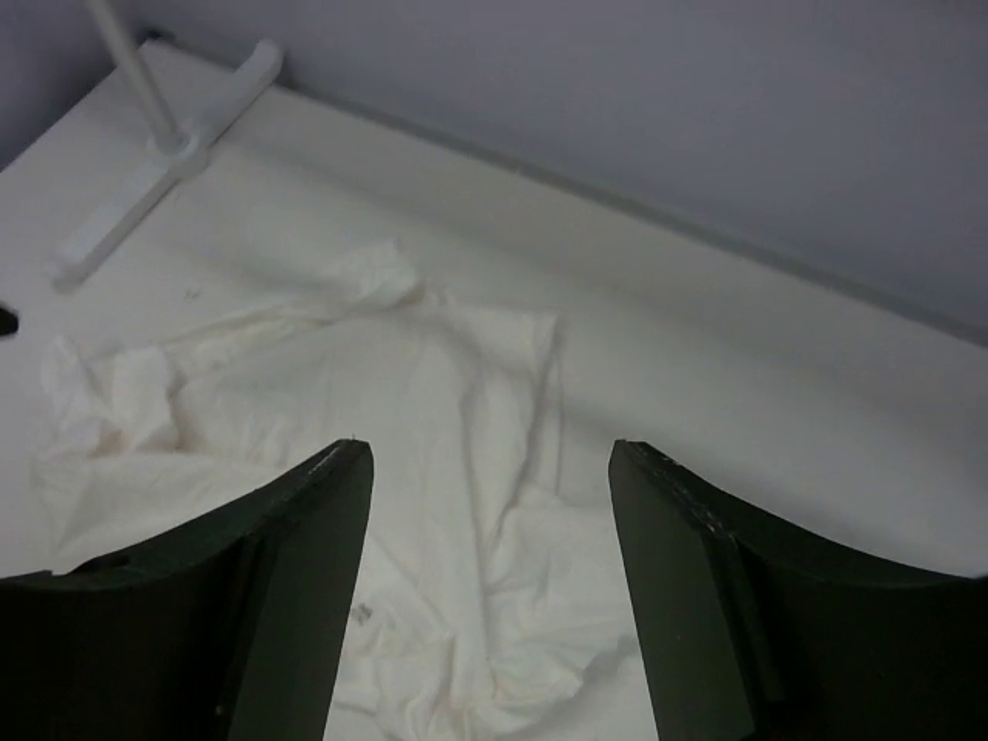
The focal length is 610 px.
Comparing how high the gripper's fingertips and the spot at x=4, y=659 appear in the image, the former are higher.
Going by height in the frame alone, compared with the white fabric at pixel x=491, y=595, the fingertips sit higher.
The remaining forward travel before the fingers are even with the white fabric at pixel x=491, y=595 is 10 centimetres.
